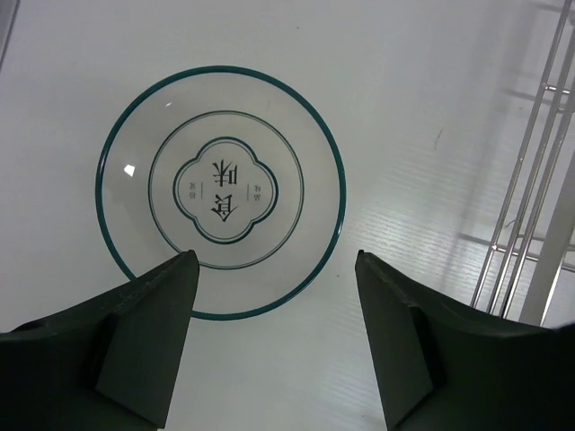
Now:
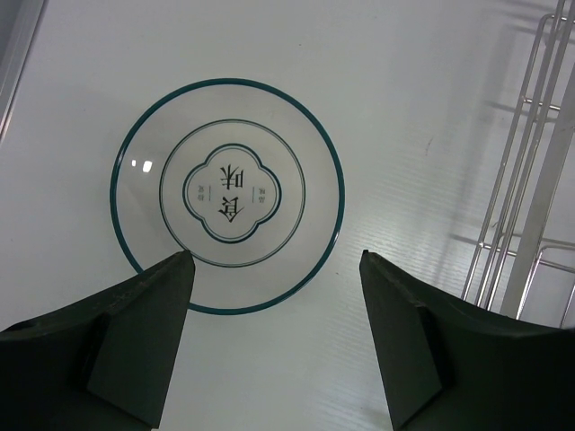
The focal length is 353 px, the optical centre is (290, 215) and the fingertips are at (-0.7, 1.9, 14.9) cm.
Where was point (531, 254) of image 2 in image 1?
[556, 260]
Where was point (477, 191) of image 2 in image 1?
[490, 187]
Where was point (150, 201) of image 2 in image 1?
[136, 202]
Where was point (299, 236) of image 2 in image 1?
[297, 237]
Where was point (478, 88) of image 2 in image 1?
[493, 74]
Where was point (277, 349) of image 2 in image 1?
[276, 355]
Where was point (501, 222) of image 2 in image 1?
[518, 222]
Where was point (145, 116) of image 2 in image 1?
[133, 106]
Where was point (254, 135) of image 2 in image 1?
[249, 127]
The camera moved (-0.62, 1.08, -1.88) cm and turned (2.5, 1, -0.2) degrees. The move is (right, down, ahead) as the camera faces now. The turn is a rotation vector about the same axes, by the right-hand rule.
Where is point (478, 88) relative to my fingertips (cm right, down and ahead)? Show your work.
In image 1: (493, 74)
Lens distortion: small
Without the rotation = (493, 74) rotated by (-2.5, -1, 0.2) degrees = (482, 94)
Parallax in y = 94 - 88 = 6 px, too small to triangulate
Depth ≈ 27.8 cm
Right of the camera ≈ 14.9 cm
Down from the camera ≈ -10.2 cm
From the fingertips = (right, down, depth) - fingertips = (14.9, -10.2, 27.8) - (-0.7, 1.9, 14.9) = (15.6, -12.1, 12.9) cm
Would closing now pinch that exact spot? no
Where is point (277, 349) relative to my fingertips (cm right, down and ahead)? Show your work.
In image 1: (276, 355)
Lens distortion: small
Without the rotation = (276, 355) rotated by (-2.5, -1, 0.2) degrees = (269, 373)
Parallax in y = 373 - 349 = 24 px
Pixels from centre = 373 - 215 = 158 px
Depth = (focal length * move down - pixels from centre * move ahead) / parallax = (353 * 1.08 - 158 * (-1.88)) / 24 = (381.24 - (-297.04)) / 24 = 678.28 / 24 = 28.3 cm
Right of the camera = (x - centre x) * depth / focal length = (277 - 290) * 28.3 / 353 = -1.0 cm
Down from the camera = (y - centre y) * depth / focal length = (349 - 215) * 28.3 / 353 = 10.7 cm
From the fingertips = (right, down, depth) - fingertips = (-1.0, 10.7, 28.3) - (-0.7, 1.9, 14.9) = (-0.3, 8.8, 13.4) cm
Would closing now pinch that exact spot? no
